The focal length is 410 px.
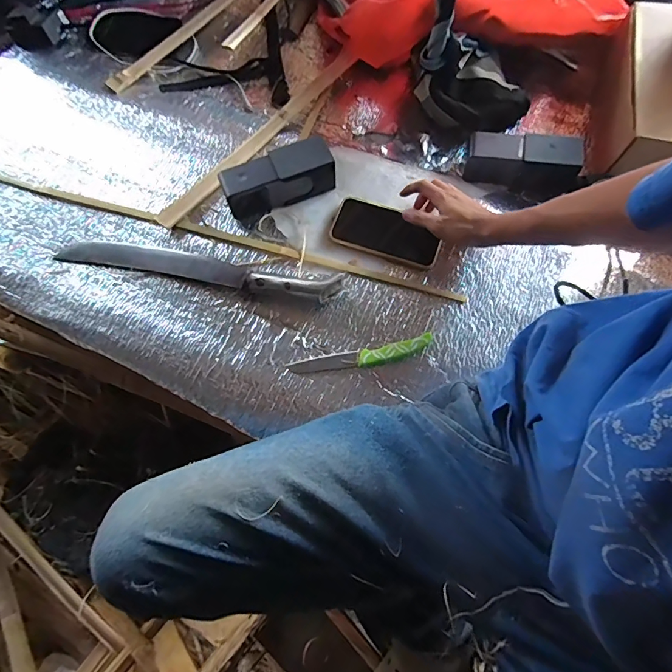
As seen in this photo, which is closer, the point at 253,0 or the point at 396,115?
the point at 396,115

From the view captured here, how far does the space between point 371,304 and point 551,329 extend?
0.234 m

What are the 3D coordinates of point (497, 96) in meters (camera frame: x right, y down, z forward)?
(0.250, -0.370, 0.633)

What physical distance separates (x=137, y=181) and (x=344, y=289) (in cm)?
35.9

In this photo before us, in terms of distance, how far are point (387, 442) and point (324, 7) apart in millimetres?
781

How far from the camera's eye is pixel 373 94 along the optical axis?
27.25 inches

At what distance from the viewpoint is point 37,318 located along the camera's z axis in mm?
550

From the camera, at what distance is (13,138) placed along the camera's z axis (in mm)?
652

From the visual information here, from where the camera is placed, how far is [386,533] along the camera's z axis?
13.66 inches

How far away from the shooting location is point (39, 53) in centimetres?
73.1

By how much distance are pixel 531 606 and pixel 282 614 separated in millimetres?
237

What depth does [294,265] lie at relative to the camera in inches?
22.22

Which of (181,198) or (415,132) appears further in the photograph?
(415,132)

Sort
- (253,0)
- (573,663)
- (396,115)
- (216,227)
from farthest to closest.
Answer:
1. (253,0)
2. (396,115)
3. (216,227)
4. (573,663)

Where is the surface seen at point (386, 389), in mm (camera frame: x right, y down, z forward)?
(62, 66, 508)

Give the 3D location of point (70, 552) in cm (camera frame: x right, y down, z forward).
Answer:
(-43.9, 35.8, 67.6)

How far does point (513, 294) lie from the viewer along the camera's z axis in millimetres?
542

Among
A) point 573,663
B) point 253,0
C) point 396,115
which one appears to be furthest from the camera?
point 253,0

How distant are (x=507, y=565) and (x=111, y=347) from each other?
50.4 centimetres

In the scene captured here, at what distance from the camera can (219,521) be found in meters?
0.345

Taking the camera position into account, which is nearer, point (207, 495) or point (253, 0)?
point (207, 495)

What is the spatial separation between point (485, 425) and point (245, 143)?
533 millimetres

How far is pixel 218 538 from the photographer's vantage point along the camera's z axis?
0.344 metres
